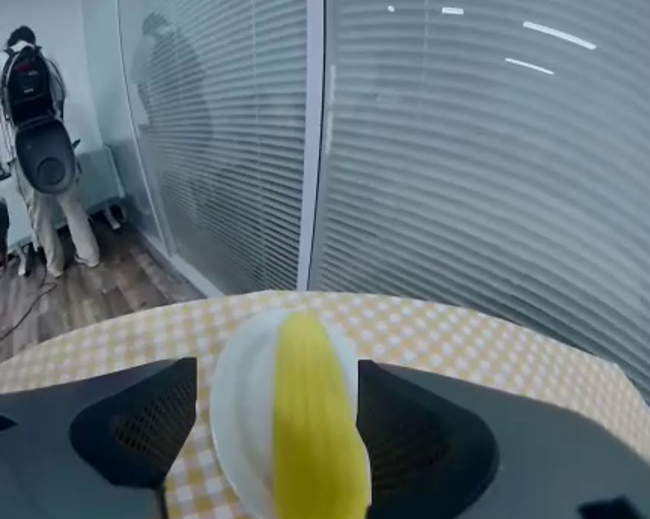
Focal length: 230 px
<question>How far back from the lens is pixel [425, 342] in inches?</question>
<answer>I'd estimate 8.9 inches.</answer>
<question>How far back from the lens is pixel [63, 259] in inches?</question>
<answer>I'd estimate 37.3 inches.</answer>
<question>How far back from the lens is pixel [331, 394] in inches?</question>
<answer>I'd estimate 5.5 inches.</answer>
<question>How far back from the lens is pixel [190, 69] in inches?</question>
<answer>I'd estimate 17.8 inches.</answer>
